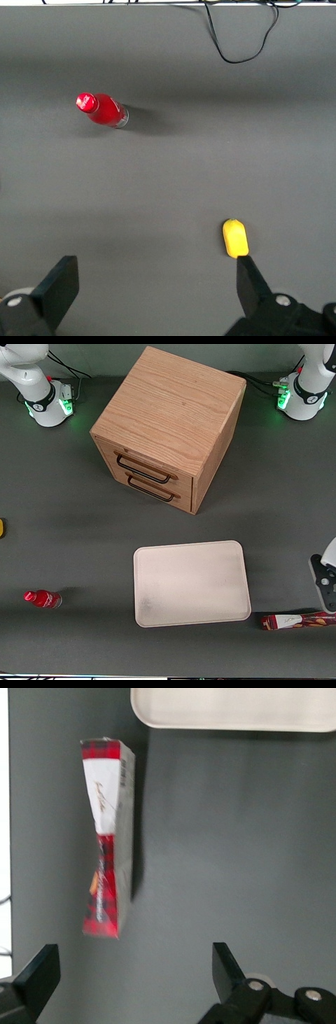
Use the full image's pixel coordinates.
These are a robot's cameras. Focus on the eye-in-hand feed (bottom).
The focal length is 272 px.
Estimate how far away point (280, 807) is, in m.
0.347
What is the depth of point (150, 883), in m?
0.392
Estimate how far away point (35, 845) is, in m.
0.400
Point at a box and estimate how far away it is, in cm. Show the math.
Pixel: (106, 838)
Endpoints: (107, 738), (110, 937)
Apparent size = √((110 − 107)² + (937 − 738)²) = 199 px
True size ≈ 21.1 cm
Distance from the camera = focal length × true size / apparent size = 272 × 21.1 / 199 = 28.8 cm
